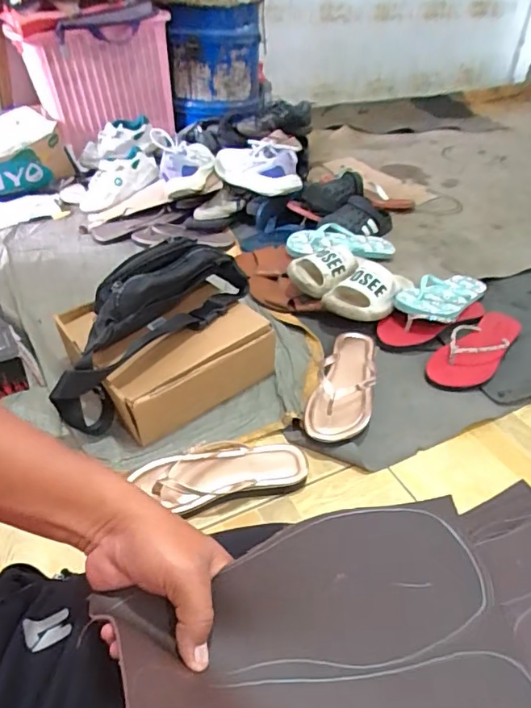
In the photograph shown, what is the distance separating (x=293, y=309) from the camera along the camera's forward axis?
97.6cm

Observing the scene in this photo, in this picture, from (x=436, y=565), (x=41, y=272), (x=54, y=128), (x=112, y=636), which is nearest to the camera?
(x=112, y=636)

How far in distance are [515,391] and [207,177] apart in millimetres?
870

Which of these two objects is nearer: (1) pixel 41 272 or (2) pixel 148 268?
(2) pixel 148 268

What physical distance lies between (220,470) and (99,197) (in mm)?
1010

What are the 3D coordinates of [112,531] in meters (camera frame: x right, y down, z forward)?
(-0.101, 0.118, 0.332)

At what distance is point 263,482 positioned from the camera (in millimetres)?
670

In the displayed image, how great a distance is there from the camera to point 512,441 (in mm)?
758

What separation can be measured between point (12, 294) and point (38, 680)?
2.749 feet

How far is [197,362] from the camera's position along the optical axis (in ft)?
2.424

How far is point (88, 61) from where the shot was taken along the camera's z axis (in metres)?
1.418

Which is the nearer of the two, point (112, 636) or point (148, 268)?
point (112, 636)

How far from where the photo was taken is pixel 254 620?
0.323m

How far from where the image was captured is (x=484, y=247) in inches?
47.82

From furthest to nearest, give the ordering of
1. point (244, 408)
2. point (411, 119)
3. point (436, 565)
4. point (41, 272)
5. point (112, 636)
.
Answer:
1. point (411, 119)
2. point (41, 272)
3. point (244, 408)
4. point (436, 565)
5. point (112, 636)

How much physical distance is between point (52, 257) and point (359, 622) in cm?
110.6

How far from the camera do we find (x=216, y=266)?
83.8 cm

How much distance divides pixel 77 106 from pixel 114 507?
58.40 inches

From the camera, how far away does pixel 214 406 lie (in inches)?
31.77

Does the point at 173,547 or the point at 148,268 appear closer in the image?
the point at 173,547

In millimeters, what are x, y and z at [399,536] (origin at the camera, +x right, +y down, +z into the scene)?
(92, 126, 345)

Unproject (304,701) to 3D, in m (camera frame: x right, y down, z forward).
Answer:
(0.023, 0.205, 0.296)

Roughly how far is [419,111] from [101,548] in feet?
7.483
